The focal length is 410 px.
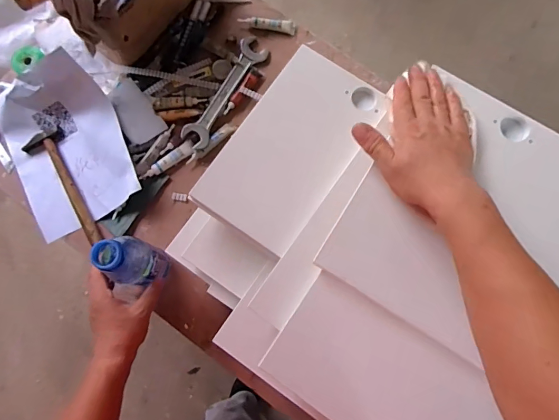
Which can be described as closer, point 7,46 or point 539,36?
point 7,46

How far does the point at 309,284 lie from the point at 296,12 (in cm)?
149.6

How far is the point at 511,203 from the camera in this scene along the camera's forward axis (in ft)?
1.694

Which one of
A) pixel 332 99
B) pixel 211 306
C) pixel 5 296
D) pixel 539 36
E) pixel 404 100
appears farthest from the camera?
pixel 539 36

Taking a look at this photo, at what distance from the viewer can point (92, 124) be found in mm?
733

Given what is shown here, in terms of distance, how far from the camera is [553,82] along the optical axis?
1659 mm

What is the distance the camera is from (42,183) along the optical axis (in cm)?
72.5

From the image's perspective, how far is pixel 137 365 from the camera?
4.585 feet

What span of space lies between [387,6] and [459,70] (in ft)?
1.361

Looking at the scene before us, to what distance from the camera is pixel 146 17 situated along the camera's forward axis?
0.687 m

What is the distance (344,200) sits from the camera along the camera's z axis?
1.577ft

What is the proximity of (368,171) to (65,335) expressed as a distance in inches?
53.29

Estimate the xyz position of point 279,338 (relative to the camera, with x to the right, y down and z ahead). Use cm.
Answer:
(0.0, 14.4, 45.9)

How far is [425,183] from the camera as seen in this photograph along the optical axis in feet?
1.386

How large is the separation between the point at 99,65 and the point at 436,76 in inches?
24.04

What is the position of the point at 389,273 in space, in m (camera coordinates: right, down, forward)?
(0.124, 0.072, 0.462)

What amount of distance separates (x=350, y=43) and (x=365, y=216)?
4.780 ft

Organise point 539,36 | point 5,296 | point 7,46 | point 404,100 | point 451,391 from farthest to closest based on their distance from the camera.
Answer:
1. point 539,36
2. point 5,296
3. point 7,46
4. point 404,100
5. point 451,391

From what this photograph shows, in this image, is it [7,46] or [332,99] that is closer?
[332,99]

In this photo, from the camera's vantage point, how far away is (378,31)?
1.746 metres

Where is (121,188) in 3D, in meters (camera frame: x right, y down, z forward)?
(-0.270, -0.037, 0.699)

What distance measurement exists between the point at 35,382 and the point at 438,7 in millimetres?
2154

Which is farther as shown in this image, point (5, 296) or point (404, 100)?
point (5, 296)
